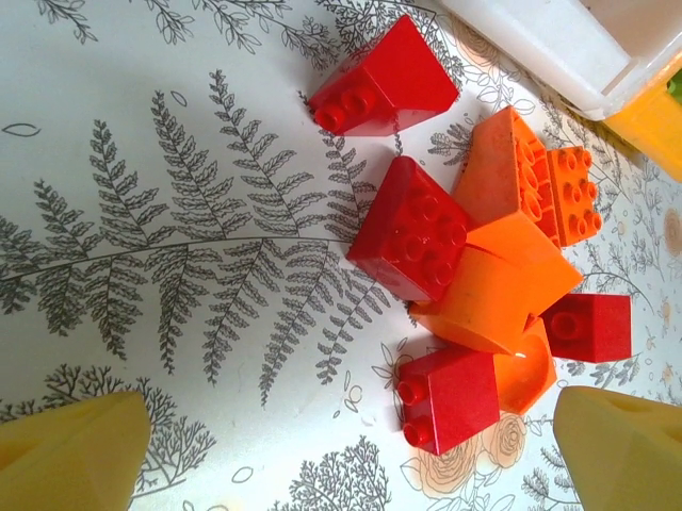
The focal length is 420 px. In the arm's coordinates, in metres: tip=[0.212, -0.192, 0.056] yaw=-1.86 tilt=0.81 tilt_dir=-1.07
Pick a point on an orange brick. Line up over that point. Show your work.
Orange brick: at (482, 313)
Going straight down, the gripper lands at: (267, 377)
Error right in the picture: about 0.071 m
Error up in the picture: about 0.018 m
Picture right, in the arm's axes = (cos(yaw), sin(yaw)) = (cos(-1.86), sin(-1.86)) = (-0.285, -0.958)
Picture up, in the arm's axes = (-sin(yaw), cos(yaw)) = (0.958, -0.285)
Move = error right * picture right + error up * picture up = 0.071 * (-0.285, -0.958) + 0.018 * (0.958, -0.285) = (-0.003, -0.073) m
Target = tip + move = (0.212, -0.192) + (-0.003, -0.073) = (0.209, -0.265) m
Distance to move = sqrt((-0.003)^2 + (-0.073)^2) = 0.073 m
Lined up already (within 0.02 m)? 0.073 >= 0.02, so no
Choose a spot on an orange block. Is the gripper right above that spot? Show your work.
Orange block: at (579, 223)
Going straight down, the gripper lands at: (267, 377)
Error right in the picture: about 0.152 m
Error up in the picture: about 0.058 m
Picture right, in the arm's axes = (cos(yaw), sin(yaw)) = (cos(-1.86), sin(-1.86)) = (-0.285, -0.958)
Picture up, in the arm's axes = (-sin(yaw), cos(yaw)) = (0.958, -0.285)
Move = error right * picture right + error up * picture up = 0.152 * (-0.285, -0.958) + 0.058 * (0.958, -0.285) = (0.012, -0.162) m
Target = tip + move = (0.212, -0.192) + (0.012, -0.162) = (0.224, -0.354) m
Distance to move = sqrt(0.012^2 + (-0.162)^2) = 0.162 m
Lined up (within 0.02 m)? 0.162 >= 0.02, so no
